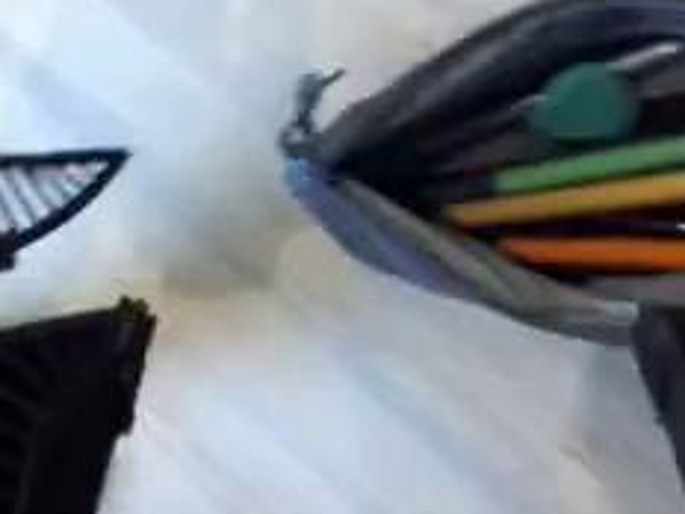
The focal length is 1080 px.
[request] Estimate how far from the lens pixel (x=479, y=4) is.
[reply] 47.4 centimeters
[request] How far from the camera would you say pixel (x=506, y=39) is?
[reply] 39.1 centimeters
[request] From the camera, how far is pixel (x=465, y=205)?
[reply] 43.1 centimeters
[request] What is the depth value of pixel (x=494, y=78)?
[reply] 40.2 centimeters
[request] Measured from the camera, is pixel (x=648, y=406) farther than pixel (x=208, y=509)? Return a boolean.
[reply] False
